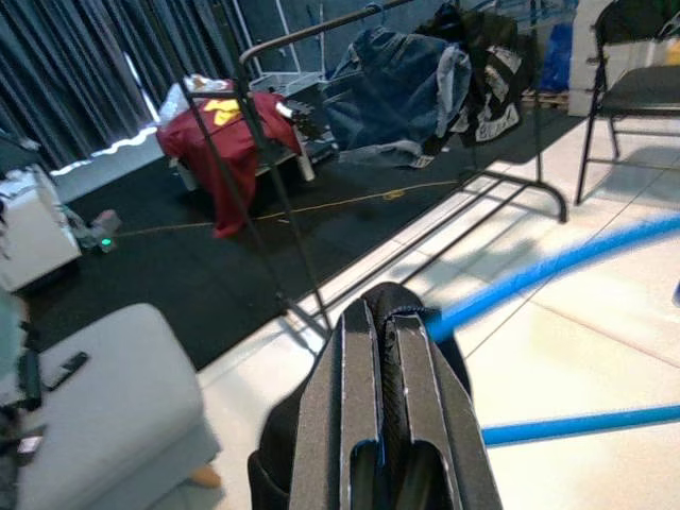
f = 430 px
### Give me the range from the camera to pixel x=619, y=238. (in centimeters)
About 11.6 cm.

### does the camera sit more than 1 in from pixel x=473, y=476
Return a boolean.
True

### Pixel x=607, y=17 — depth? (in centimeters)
About 129.5 cm.

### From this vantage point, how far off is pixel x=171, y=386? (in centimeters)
About 92.2 cm.

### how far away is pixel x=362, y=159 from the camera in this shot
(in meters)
About 1.188 m.

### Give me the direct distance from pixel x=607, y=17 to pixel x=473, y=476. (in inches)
About 64.5 in.

